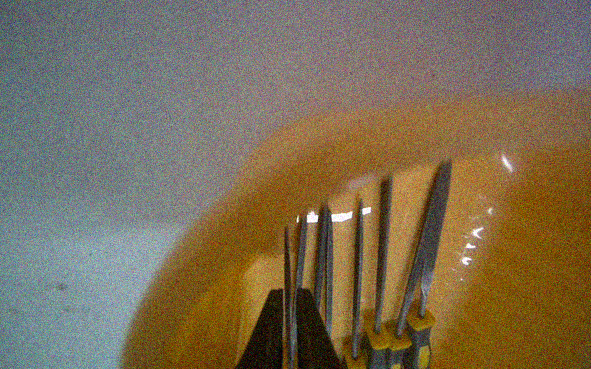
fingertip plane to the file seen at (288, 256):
1.9 cm
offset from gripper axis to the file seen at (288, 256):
left by 0.2 cm, then up by 0.5 cm
